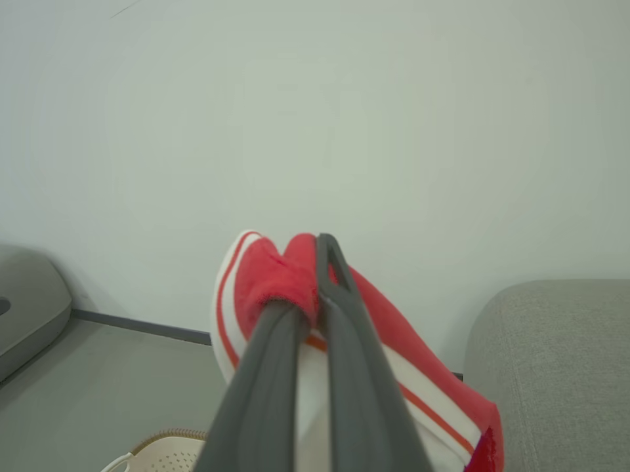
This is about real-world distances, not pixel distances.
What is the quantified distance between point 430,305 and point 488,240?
0.534 ft

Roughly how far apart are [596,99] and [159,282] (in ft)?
3.08

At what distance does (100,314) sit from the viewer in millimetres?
1081

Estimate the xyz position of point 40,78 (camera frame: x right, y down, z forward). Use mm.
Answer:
(-645, -372, 707)

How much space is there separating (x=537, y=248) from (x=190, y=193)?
0.63 m

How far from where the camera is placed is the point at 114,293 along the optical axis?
971 millimetres

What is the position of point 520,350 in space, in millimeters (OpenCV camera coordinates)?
(238, 133, 383)

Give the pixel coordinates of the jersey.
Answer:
[266,275]

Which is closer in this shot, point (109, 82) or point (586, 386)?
point (586, 386)

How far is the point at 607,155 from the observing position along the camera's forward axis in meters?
0.41

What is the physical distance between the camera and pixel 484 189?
484 millimetres

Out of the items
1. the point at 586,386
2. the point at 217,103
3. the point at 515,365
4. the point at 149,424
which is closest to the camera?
the point at 586,386

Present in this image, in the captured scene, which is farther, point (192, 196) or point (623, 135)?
point (192, 196)

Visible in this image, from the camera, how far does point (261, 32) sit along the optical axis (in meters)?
0.50

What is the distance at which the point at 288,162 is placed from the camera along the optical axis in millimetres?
591

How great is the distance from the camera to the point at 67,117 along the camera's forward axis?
0.72 meters

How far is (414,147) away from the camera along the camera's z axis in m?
0.50

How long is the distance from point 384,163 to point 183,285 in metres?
0.60
